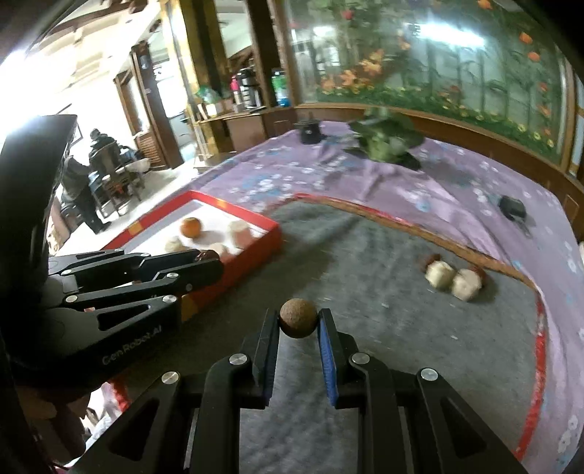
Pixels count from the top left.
the point at column 174, row 291-the point at column 462, row 253 closer to camera ... the point at column 174, row 291
depth to the point at column 415, row 166 ... 14.7 inches
the point at column 221, row 364 observed depth ... 2.9 inches
camera range to the point at column 169, row 155 ... 119.6 inches
the point at column 195, row 300 z distance from camera ... 7.8 inches
the point at column 275, row 435 camera distance ... 4.9 inches
distance from the point at column 415, row 166 to the point at column 169, row 155 ... 151.4 inches
